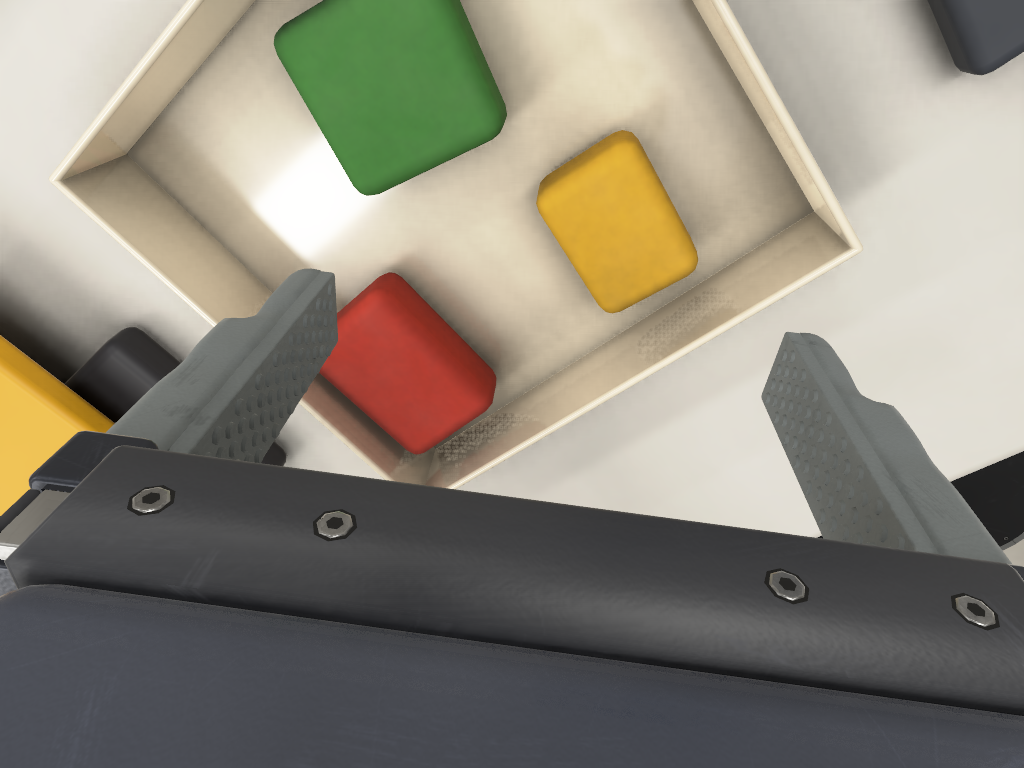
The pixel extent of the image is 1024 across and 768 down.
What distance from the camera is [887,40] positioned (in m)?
0.262

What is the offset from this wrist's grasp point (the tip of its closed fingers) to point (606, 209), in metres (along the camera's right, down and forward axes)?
(0.029, -0.061, 0.107)

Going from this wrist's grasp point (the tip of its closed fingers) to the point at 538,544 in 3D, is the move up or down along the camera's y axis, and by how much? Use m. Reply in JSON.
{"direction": "down", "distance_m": 0.030}

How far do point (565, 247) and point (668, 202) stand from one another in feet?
0.155

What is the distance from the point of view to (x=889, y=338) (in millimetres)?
333

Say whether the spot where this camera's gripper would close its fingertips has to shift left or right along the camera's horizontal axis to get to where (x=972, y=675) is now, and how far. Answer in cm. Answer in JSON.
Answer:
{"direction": "right", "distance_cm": 3.5}

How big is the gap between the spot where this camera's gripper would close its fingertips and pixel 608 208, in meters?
0.127

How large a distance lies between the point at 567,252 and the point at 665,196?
0.047m

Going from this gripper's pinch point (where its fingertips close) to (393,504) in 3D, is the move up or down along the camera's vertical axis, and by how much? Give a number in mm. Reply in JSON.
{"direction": "down", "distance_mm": 26}

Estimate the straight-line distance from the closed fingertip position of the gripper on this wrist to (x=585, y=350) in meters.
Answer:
0.185

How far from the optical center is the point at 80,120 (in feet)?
1.008

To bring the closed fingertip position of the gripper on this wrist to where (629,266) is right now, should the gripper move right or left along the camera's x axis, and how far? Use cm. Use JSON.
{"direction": "right", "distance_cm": 4.1}

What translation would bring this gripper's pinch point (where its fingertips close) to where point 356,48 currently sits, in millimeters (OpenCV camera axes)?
(-70, -116, 82)

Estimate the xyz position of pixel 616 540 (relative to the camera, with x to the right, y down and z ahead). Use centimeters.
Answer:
(1.2, 1.8, 7.4)

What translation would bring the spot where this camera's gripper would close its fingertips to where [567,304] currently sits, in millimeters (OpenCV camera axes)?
(18, -29, 169)

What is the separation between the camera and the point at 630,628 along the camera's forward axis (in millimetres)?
64

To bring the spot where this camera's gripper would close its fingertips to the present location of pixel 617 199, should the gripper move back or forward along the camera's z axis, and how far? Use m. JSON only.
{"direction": "forward", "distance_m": 0.104}

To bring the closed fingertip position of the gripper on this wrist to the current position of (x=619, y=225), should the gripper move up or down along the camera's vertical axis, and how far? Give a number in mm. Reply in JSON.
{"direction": "up", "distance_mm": 55}

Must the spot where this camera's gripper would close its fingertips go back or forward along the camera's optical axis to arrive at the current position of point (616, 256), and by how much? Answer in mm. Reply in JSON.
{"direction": "forward", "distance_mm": 118}

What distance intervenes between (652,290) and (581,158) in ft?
0.215
